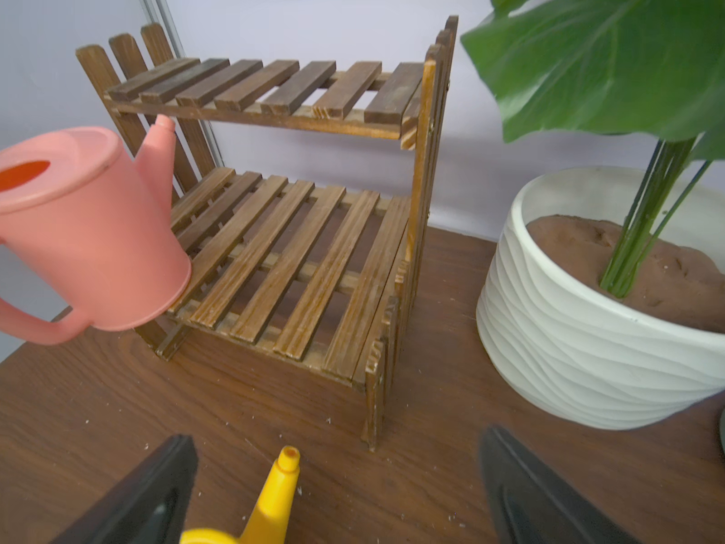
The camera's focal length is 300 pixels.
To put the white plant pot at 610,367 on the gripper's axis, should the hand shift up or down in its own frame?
down

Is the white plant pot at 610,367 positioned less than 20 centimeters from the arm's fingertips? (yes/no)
no

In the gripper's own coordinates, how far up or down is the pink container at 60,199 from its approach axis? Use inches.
1.7 up

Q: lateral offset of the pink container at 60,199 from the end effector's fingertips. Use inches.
6.5 to the left

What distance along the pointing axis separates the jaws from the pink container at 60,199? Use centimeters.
12.3

